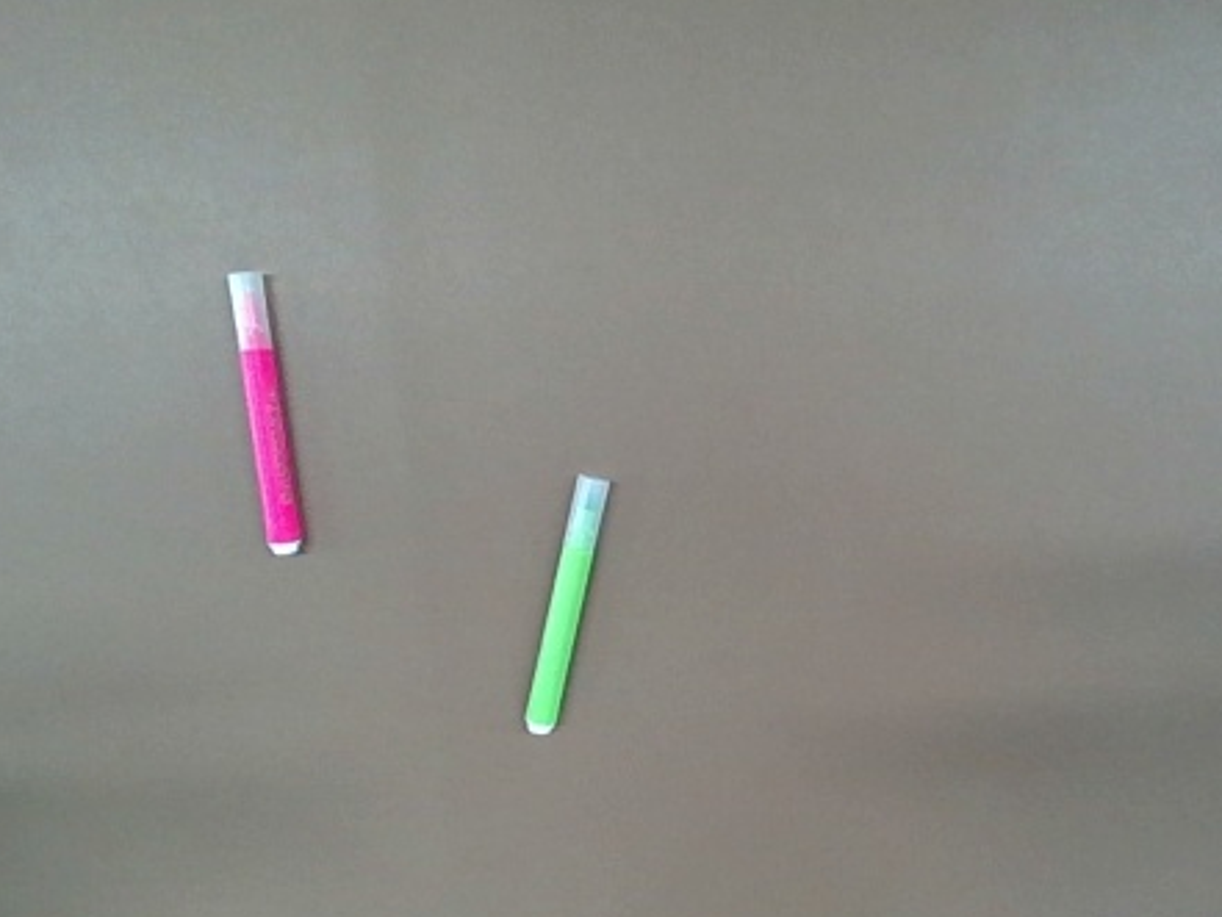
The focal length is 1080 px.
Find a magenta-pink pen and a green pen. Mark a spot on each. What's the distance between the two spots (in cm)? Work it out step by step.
Magenta-pink pen: pixel (281, 502), depth ≈ 51.6 cm
Green pen: pixel (594, 491), depth ≈ 52.0 cm
Gap across the image ≈ 15.1 cm
Depth gap = 52.0 − 51.6 = 0.4 cm
Distance = √(gap across the image² + depth gap²) = √(15.1² + 0.4²) = 15.1 cm
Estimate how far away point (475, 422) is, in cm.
51.8
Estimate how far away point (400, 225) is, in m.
0.497
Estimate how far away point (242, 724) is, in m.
0.552
